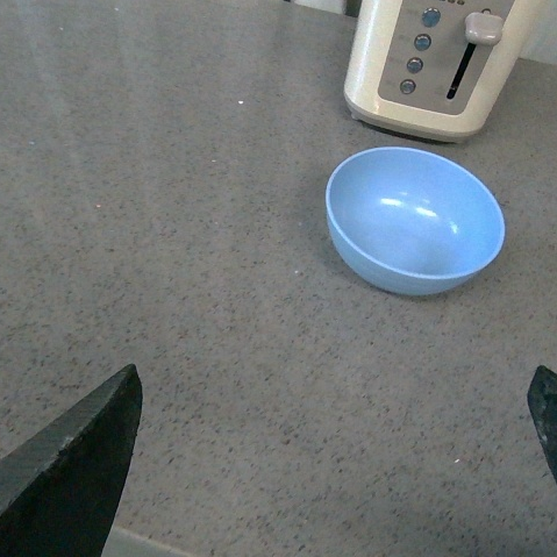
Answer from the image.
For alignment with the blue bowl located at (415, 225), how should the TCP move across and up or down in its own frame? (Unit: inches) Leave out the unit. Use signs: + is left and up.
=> [-3.9, -3.2]
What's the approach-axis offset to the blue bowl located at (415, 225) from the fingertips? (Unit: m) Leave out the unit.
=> 0.284
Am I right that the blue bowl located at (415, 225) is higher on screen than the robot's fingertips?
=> yes
